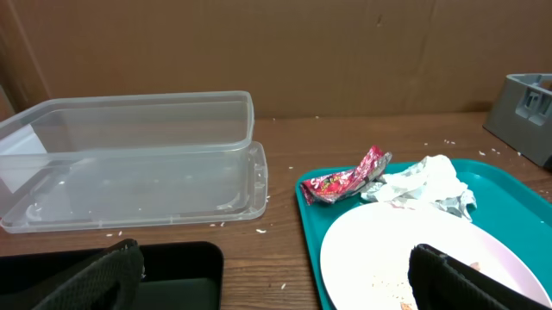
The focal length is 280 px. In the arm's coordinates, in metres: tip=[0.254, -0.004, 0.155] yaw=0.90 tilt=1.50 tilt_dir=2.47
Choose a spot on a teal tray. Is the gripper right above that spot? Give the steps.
Teal tray: at (512, 214)
Going straight down, the gripper lands: below the picture
Error right in the picture ~ 0.293 m
Error up in the picture ~ 0.198 m
Picture right, in the arm's axes = (cos(yaw), sin(yaw)) = (cos(0.90), sin(0.90)) = (0.622, 0.783)
Picture up, in the arm's axes = (-sin(yaw), cos(yaw)) = (-0.783, 0.622)
Move = error right * picture right + error up * picture up = 0.293 * (0.622, 0.783) + 0.198 * (-0.783, 0.622) = (0.027, 0.353) m
Target = tip + move = (0.254, -0.004) + (0.027, 0.353) = (0.281, 0.349) m
Distance to move = sqrt(0.027**2 + 0.353**2) = 0.354 m
Lined up (within 0.02 m)? 0.354 >= 0.02, so no
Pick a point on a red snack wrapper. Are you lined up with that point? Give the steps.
Red snack wrapper: at (326, 189)
Going straight down, the gripper lands: below the picture
Error right in the picture ~ 0.064 m
Error up in the picture ~ 0.230 m
Picture right, in the arm's axes = (cos(yaw), sin(yaw)) = (cos(0.90), sin(0.90)) = (0.622, 0.783)
Picture up, in the arm's axes = (-sin(yaw), cos(yaw)) = (-0.783, 0.622)
Move = error right * picture right + error up * picture up = 0.064 * (0.622, 0.783) + 0.230 * (-0.783, 0.622) = (-0.140, 0.193) m
Target = tip + move = (0.254, -0.004) + (-0.140, 0.193) = (0.114, 0.189) m
Distance to move = sqrt((-0.140)**2 + 0.193**2) = 0.238 m
Lined up (within 0.02 m)? 0.238 >= 0.02, so no
